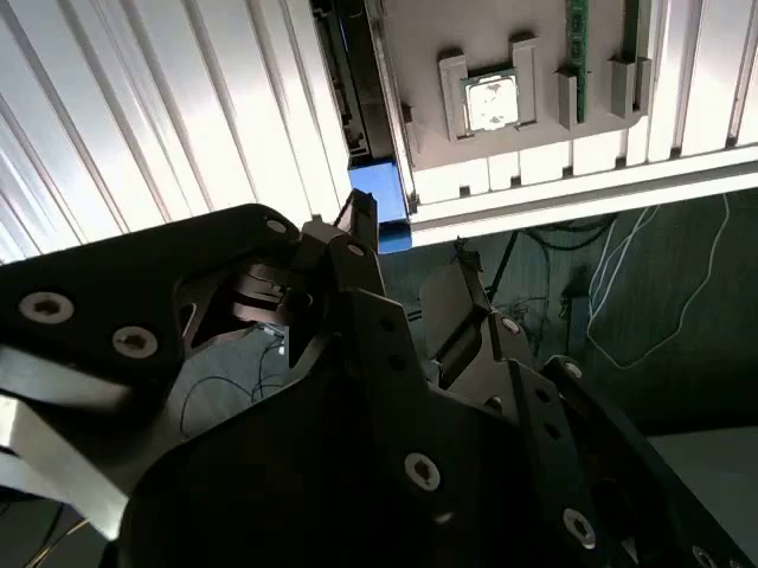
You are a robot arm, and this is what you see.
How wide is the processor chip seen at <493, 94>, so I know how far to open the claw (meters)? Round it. Probably around 0.03 m.
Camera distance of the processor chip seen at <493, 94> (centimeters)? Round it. 31 cm.
